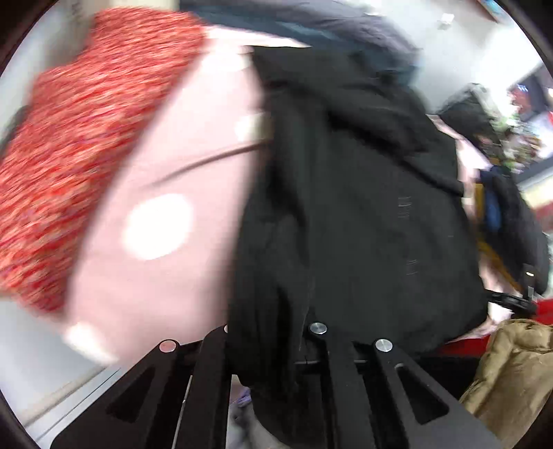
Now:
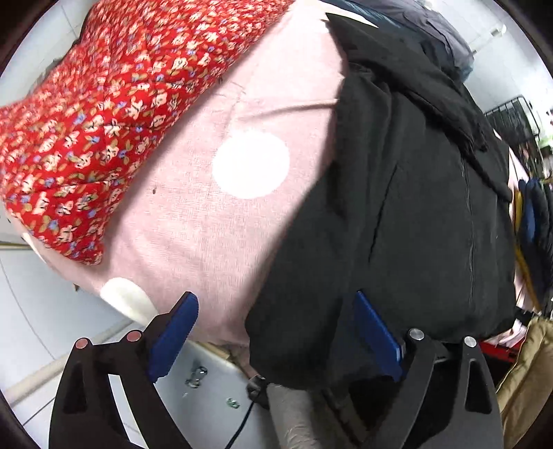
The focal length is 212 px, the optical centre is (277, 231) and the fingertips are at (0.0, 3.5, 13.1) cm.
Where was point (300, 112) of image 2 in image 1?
[209, 163]
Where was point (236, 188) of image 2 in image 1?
[146, 249]
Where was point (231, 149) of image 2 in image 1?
[138, 216]
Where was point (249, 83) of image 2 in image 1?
[156, 147]
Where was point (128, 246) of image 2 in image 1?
[82, 298]
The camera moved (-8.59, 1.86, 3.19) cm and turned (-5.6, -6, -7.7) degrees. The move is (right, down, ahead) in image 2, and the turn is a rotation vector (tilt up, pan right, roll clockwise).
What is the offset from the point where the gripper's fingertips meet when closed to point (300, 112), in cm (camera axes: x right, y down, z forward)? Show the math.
Match in image 1: (209, 163)
Lens distortion: too large to triangulate
Depth: about 19.9 cm
Right of the camera: about 2.5 cm
Down from the camera: about -12.7 cm
From the fingertips = (right, down, depth) - fingertips = (2.5, -12.7, 19.9) - (0.0, 3.5, 13.1) = (2.5, -16.2, 6.8) cm
Between the fingers? no
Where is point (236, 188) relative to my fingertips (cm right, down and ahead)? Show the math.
Match in image 1: (146, 249)
Lens distortion: too large to triangulate
Depth: about 18.1 cm
Right of the camera: about -3.6 cm
Down from the camera: about -3.8 cm
From the fingertips = (right, down, depth) - fingertips = (-3.6, -3.8, 18.1) - (0.0, 3.5, 13.1) = (-3.6, -7.3, 5.0) cm
Between the fingers? no
